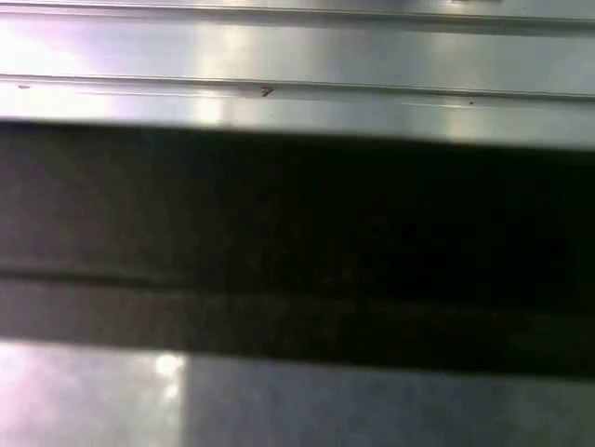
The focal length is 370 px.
depth of the point at [328, 77]:
0.194 meters
sensor-to-point at [566, 116] distance:
0.186 meters
nearer to lens (the point at [112, 70] / the point at [522, 374]):
the point at [522, 374]
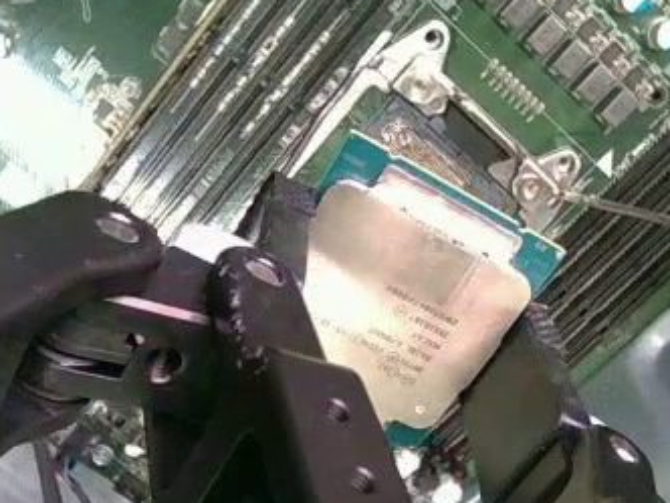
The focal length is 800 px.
depth of the point at [626, 302]:
0.264 meters
sensor-to-point at [112, 413] distance:
0.278 meters
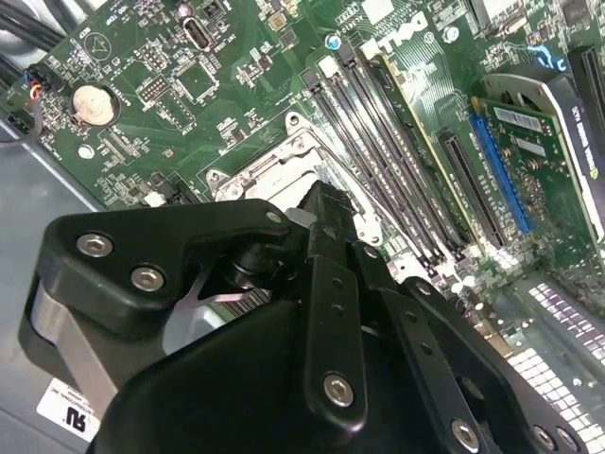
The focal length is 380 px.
depth of the point at [288, 242]:
0.118 meters
sensor-to-point at [110, 168] distance:
0.211 meters
